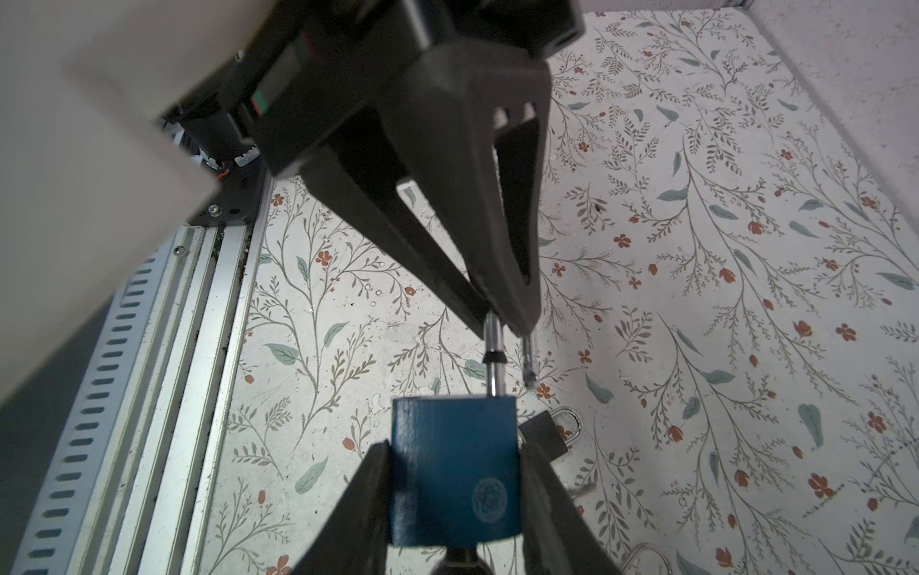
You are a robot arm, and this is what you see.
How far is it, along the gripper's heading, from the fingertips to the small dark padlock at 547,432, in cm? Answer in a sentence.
Projected onto the approach axis, the distance from the fingertips to the small dark padlock at 547,432 comes to 11 cm.
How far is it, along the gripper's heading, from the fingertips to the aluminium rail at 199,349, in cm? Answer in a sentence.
Projected onto the approach axis, the distance from the fingertips to the aluminium rail at 199,349 comes to 17 cm.
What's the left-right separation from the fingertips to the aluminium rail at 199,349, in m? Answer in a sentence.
The side offset from the fingertips to the aluminium rail at 199,349 works out to 0.23 m to the left.
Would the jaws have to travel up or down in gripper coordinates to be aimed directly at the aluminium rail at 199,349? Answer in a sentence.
For pointing at the aluminium rail at 199,349, the required vertical shift in the gripper's frame is down.
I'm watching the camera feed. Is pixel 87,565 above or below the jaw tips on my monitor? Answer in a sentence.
Pixel 87,565 appears below the jaw tips in the photo.
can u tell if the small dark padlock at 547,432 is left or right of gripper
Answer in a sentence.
Aligning the TCP with the small dark padlock at 547,432 requires a shift to the right.
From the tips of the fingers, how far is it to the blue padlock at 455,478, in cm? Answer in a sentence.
Measured at the fingertips, my distance to the blue padlock at 455,478 is 1 cm.
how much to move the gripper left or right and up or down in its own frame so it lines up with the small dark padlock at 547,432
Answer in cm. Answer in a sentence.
To line the gripper up with the small dark padlock at 547,432 in its own frame, it should move 7 cm to the right and 13 cm down.
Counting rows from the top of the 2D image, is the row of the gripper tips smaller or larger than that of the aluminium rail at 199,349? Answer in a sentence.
The row number is larger for the gripper tips.
